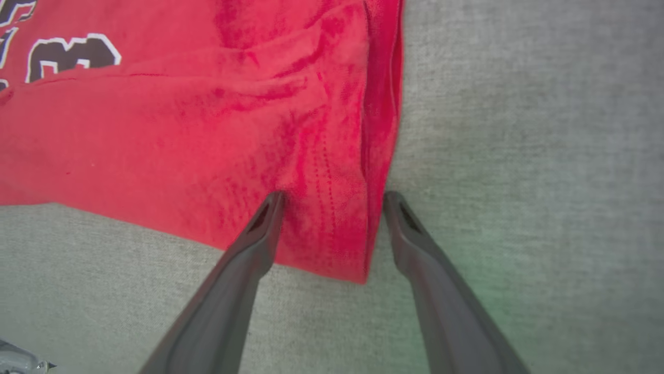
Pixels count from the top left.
### Estimate the extra distance from the camera to point x=84, y=23 compared with point x=530, y=361. Answer in mm. Digits only.
41

### Estimate the extra distance from the camera to point x=104, y=165 compared with point x=273, y=127. Answer in mm. Digits only.
26

### Estimate the extra distance from the camera to point x=99, y=352 compared with point x=223, y=151. Answer in mm. Digits only.
38

### Give me the depth of point x=346, y=136. Answer in mm. Digits only.
93

